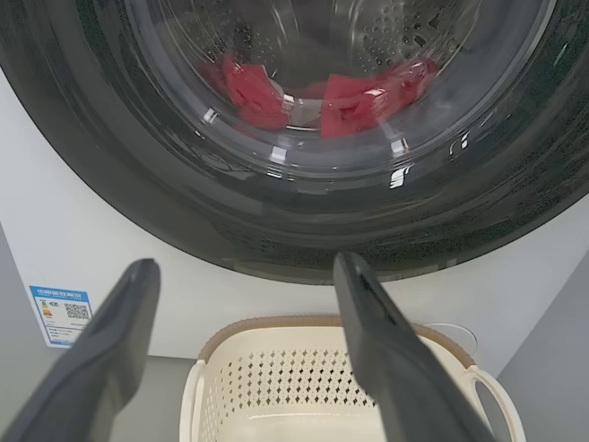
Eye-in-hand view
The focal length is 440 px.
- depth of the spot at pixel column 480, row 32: 33.4 cm
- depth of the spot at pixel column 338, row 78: 39.7 cm
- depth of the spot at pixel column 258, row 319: 47.3 cm
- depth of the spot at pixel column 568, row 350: 66.4 cm
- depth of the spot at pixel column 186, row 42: 34.3 cm
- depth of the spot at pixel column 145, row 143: 32.5 cm
